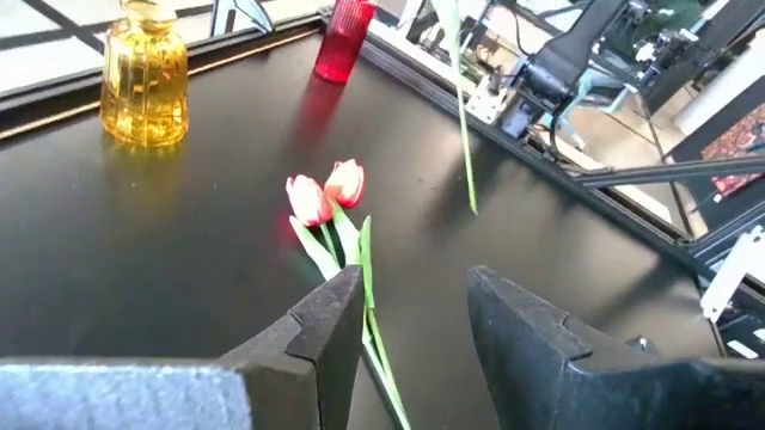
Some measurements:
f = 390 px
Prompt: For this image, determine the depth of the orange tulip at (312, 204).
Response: 33.2 cm

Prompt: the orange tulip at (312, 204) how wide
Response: 2.8 cm

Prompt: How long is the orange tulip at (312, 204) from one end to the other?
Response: 4.6 cm

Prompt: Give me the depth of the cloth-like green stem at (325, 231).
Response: 34.4 cm

